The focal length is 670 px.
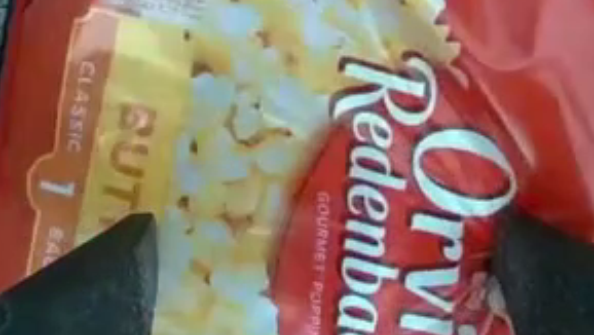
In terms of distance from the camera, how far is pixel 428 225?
0.363ft

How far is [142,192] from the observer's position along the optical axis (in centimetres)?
11.3

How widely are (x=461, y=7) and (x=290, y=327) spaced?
60 mm

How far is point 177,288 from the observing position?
116 mm

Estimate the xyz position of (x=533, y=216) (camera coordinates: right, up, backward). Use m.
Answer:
(0.037, -0.008, -0.107)

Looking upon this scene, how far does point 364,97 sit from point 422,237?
0.081ft

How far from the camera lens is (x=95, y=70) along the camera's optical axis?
109mm

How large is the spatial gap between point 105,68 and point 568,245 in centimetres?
7.5

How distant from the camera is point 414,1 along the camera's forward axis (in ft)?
0.337

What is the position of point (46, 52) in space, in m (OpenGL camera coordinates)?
(-0.042, 0.019, -0.109)

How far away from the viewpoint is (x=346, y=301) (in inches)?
4.50

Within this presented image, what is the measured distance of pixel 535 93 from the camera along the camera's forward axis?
0.102 metres

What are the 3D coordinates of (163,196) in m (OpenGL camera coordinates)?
(-0.023, -0.005, -0.113)

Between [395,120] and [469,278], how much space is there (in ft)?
0.094

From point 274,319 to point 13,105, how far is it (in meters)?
0.058

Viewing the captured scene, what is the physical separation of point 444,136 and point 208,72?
0.040 m

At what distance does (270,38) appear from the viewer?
0.353ft

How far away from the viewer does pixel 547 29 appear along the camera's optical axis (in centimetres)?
9.9
